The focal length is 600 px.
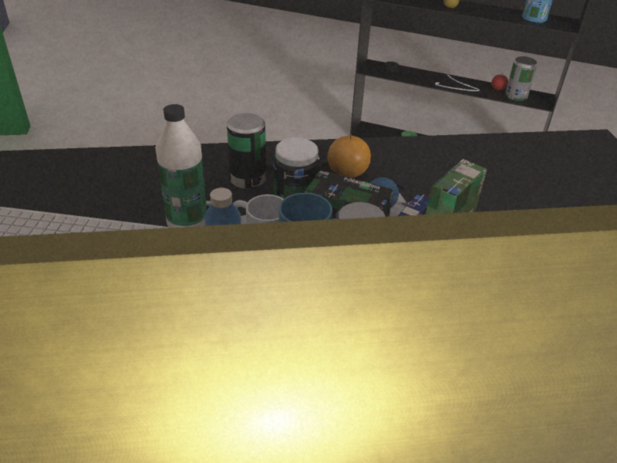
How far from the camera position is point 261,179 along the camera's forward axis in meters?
1.074

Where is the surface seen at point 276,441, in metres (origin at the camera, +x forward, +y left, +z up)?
(0.383, 0.020, -0.135)

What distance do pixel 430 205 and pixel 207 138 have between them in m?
2.015

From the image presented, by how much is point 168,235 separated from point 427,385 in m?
0.185

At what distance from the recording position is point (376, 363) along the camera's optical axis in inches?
13.52

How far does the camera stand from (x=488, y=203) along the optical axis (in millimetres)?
1071

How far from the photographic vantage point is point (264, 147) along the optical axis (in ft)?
3.423

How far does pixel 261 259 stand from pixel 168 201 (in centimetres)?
69.6

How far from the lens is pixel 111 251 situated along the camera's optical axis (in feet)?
0.896

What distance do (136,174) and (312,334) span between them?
86.1cm

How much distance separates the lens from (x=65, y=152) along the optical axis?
45.31 inches

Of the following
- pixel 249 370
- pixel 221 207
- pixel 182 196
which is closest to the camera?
pixel 249 370

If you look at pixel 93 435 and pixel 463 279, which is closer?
pixel 463 279

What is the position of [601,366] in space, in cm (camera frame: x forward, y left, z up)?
(37.4, -18.3, -8.5)

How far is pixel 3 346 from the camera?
297 millimetres

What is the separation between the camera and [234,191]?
3.516ft

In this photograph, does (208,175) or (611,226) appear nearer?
(611,226)
